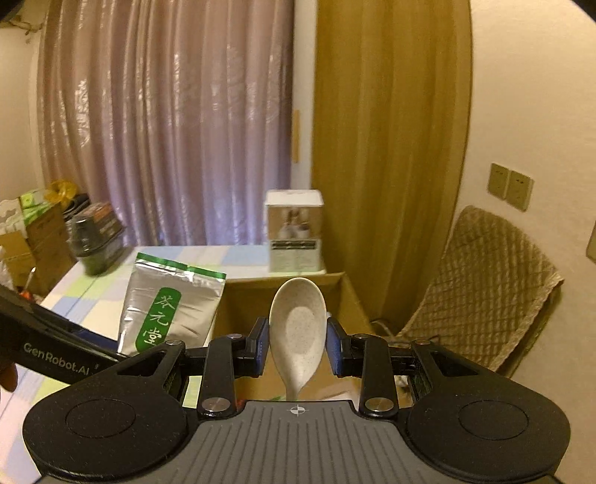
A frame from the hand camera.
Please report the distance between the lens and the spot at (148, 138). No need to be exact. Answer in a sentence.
It's 132 cm away.
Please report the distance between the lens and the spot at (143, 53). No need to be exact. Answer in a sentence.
It's about 106 cm away.
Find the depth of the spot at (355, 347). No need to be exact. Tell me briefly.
About 10 cm from the camera.
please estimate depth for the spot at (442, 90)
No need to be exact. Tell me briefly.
About 64 cm.
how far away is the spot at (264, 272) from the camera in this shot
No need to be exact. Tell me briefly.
Estimated at 71 cm.
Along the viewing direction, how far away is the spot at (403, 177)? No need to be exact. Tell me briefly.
About 77 cm from the camera.
